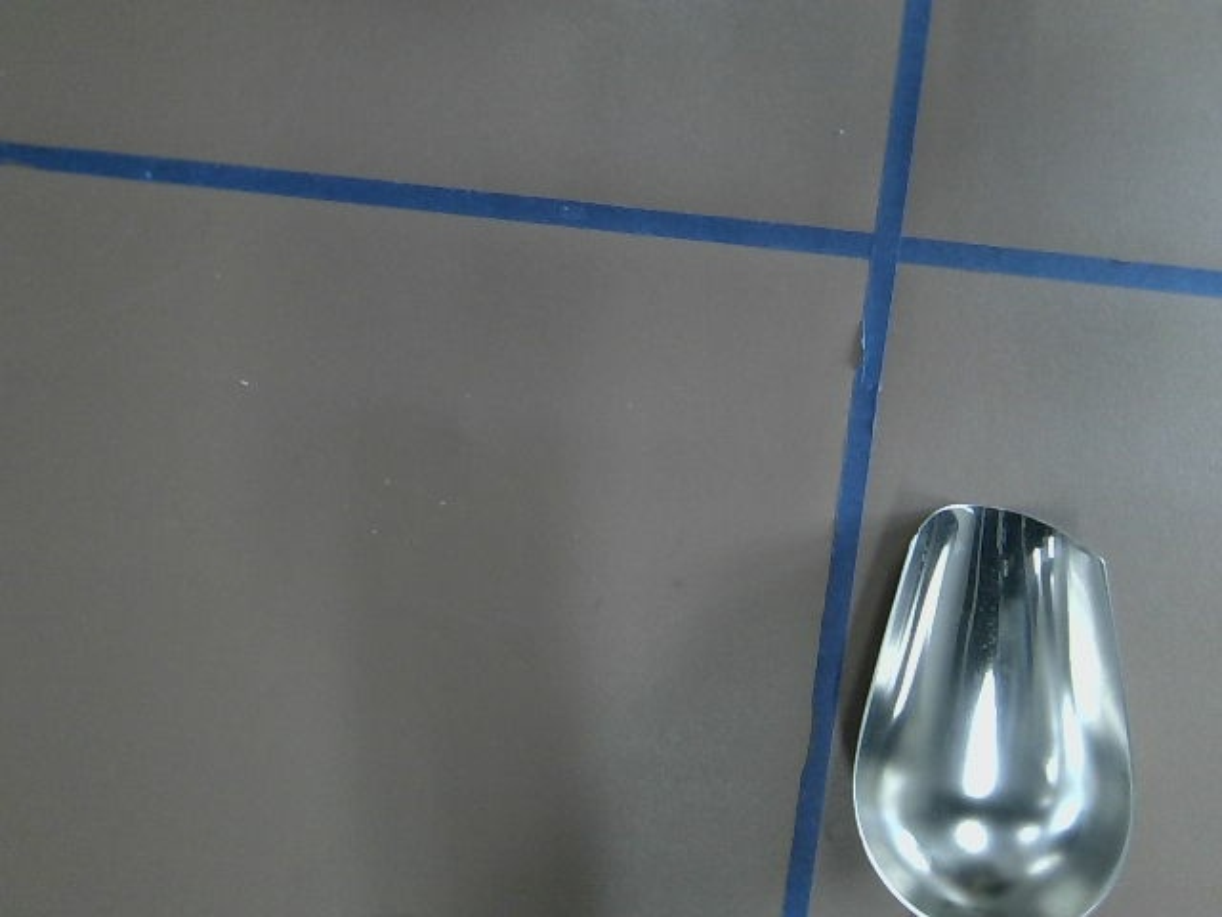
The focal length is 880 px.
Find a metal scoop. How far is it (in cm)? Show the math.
Location: (995, 768)
Edge pixels: (865, 711), (1123, 711)
Size in pixels = 1123 − 865 = 258 px
Real size ≈ 9.4 cm
Depth = focal length × real size ÷ size in pixels = 880 × 9.4 ÷ 258 = 32.1 cm
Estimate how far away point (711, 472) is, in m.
0.339
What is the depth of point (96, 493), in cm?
34.8
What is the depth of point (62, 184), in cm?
34.3
